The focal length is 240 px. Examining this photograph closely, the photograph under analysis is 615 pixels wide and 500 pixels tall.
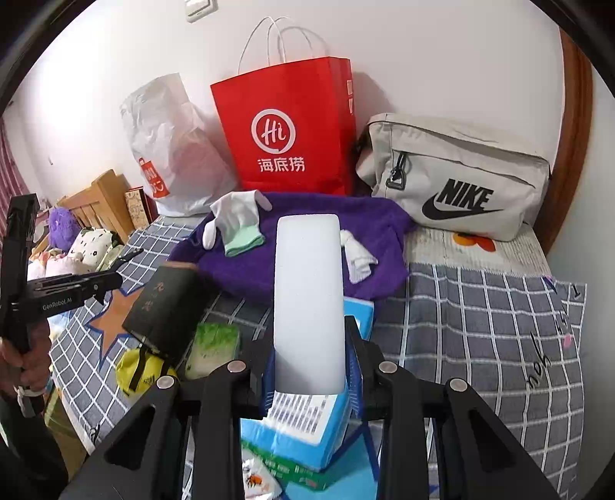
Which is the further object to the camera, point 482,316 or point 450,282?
point 450,282

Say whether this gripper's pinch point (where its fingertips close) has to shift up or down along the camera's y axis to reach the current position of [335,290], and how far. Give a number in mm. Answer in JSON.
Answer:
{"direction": "up", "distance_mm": 24}

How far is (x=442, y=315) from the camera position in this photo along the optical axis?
245mm

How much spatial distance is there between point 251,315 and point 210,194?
303 millimetres

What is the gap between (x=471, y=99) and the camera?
0.29 meters

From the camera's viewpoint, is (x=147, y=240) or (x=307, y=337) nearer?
(x=307, y=337)

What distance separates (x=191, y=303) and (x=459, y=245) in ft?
1.35

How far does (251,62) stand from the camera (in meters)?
0.36

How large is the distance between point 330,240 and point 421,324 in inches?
7.53

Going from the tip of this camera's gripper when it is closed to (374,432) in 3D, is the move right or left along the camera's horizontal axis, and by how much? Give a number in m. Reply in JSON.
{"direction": "right", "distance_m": 0.058}

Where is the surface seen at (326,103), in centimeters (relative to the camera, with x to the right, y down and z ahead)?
(2.1, -23.7, 29.8)

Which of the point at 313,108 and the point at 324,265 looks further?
the point at 313,108

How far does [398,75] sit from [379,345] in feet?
1.48

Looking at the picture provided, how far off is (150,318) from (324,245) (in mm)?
243

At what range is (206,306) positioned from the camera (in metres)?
0.31

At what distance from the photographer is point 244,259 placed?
36.3 cm

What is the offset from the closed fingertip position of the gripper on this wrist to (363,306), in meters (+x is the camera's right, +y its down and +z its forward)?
(0.046, 0.005, 0.087)

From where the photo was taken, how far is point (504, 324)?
0.23 m

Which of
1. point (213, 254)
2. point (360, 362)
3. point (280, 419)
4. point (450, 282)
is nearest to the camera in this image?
point (360, 362)

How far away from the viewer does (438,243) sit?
13.57 inches

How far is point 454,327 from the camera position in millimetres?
236

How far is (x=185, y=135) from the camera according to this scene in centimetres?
37.0

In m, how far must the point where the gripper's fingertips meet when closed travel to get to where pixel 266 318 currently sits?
0.17

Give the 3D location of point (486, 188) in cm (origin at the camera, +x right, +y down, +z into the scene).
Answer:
(26.7, -11.2, 27.9)

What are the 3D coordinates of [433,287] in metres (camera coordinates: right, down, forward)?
(0.159, 0.033, 0.280)

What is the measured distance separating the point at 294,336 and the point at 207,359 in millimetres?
188

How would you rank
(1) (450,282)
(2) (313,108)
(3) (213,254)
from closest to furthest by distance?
1. (1) (450,282)
2. (2) (313,108)
3. (3) (213,254)
